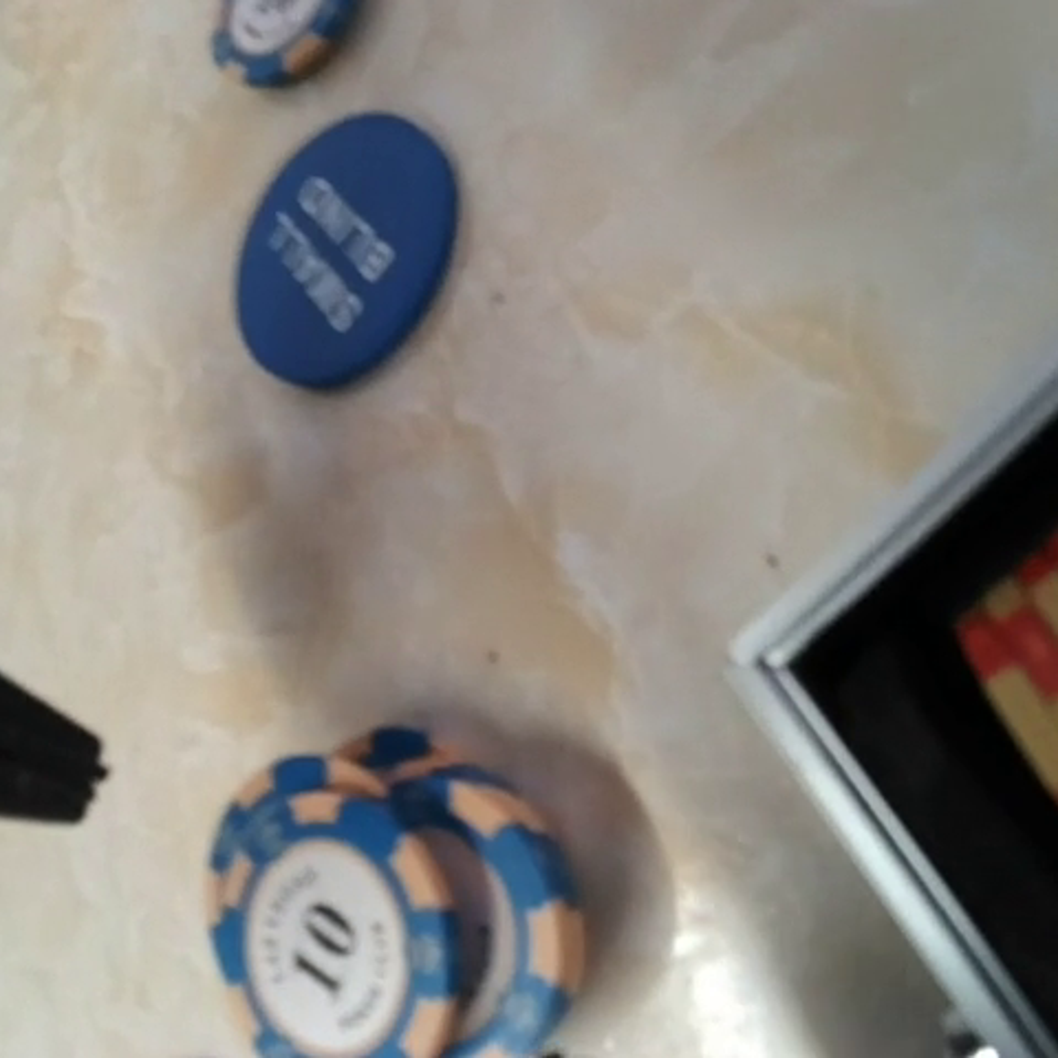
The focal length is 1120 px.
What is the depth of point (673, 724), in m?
0.14
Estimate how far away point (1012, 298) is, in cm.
11.8
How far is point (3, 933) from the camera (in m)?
0.22
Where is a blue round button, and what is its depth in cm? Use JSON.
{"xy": [349, 247], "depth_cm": 18.4}
